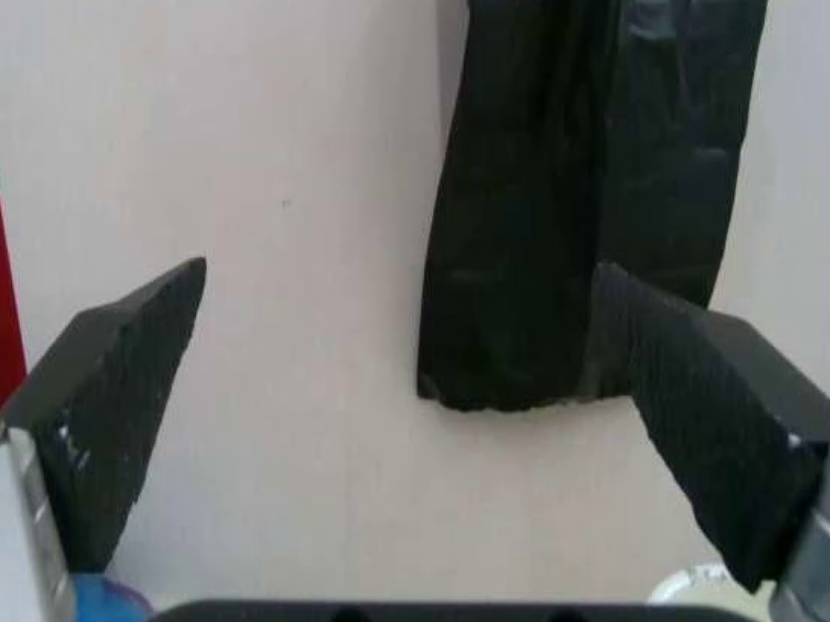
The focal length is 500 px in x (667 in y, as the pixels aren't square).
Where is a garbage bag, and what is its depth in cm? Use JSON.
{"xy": [614, 19], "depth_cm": 43.0}
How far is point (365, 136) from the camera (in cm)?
49.9
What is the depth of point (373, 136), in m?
0.499
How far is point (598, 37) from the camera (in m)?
0.437
